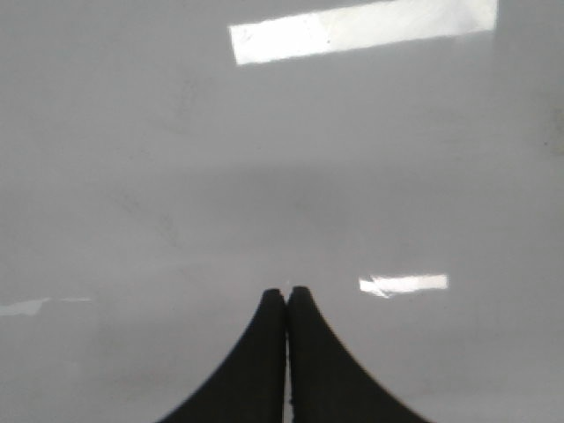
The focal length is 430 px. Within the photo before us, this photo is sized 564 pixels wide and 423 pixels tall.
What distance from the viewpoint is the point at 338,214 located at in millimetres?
188

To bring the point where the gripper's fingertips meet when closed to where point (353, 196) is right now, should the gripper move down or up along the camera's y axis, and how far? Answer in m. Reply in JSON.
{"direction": "up", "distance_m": 0.035}

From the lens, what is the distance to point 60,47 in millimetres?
204

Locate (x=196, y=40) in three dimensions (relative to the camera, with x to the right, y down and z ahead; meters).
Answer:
(-0.040, -0.073, 0.196)

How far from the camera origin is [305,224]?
189 mm

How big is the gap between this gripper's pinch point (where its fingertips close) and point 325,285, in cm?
7.2

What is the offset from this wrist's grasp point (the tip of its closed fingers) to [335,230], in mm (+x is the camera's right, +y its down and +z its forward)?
(21, -20, 71)

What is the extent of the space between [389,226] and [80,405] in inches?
6.26

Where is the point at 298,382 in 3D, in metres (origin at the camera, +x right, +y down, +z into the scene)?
(0.002, 0.030, 0.072)

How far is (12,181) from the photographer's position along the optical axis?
20.6 centimetres

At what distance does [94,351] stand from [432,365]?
148 millimetres

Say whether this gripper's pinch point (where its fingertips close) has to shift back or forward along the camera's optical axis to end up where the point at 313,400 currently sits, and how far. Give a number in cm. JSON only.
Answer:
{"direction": "back", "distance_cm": 5.2}

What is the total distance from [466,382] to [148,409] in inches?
5.37

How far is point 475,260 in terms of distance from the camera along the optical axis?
0.18m

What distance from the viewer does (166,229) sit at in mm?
197

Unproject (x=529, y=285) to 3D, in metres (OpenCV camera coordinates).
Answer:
(0.099, 0.034, 0.178)

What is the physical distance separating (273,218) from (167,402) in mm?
93

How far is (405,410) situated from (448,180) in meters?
0.14

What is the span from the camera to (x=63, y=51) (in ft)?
0.67

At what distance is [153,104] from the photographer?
19.9 cm

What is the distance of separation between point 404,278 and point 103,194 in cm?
14.1

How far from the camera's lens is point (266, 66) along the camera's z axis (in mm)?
193
